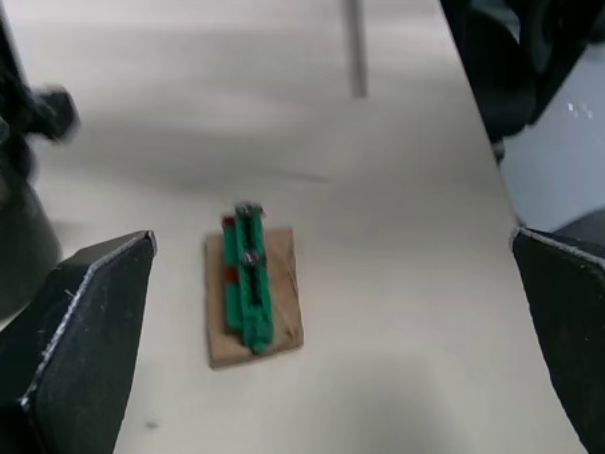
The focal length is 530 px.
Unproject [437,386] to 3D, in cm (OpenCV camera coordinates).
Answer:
(3.7, 4.4, 14.7)

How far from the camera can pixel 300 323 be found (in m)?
0.162

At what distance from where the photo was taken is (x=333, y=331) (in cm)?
16.3

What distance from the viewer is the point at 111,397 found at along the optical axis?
0.078 meters

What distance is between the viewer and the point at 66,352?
0.063m

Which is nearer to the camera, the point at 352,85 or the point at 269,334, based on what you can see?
the point at 269,334

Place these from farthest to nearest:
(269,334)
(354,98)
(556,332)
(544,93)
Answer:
(544,93)
(354,98)
(269,334)
(556,332)

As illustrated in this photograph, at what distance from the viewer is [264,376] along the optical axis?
0.503 feet

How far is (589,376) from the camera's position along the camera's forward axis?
79mm

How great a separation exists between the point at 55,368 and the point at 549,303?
76 millimetres

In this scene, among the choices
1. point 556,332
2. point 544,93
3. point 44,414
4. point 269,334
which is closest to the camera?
point 44,414

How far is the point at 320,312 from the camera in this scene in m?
0.169

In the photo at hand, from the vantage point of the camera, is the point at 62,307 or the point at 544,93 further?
the point at 544,93

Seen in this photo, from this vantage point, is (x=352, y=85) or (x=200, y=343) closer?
(x=200, y=343)

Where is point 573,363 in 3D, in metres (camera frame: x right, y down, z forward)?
(0.042, 0.021, 0.083)

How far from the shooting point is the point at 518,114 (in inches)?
35.74

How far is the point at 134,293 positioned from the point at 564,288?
71 millimetres

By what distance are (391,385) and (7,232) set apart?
0.384ft

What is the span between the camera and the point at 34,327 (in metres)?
0.063

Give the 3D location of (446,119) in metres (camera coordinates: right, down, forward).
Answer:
(0.064, -0.049, 0.238)

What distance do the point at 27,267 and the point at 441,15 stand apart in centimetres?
26.5

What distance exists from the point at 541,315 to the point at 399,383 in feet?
0.212

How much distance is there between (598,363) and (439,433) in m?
0.071
